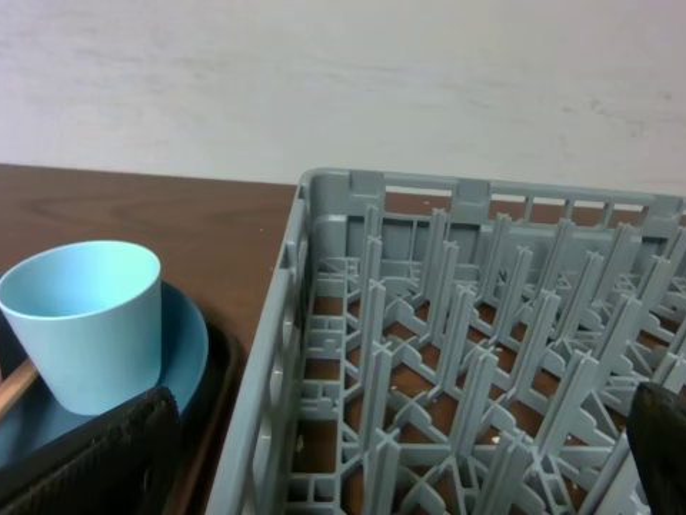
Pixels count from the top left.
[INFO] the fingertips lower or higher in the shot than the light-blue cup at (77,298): lower
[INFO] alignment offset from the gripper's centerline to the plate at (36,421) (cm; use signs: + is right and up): [-20.6, -12.5]
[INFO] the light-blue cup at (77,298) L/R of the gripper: left
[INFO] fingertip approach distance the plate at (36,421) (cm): 12.7
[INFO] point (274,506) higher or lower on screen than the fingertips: lower
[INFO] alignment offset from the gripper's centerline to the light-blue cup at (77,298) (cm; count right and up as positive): [-19.2, -6.8]
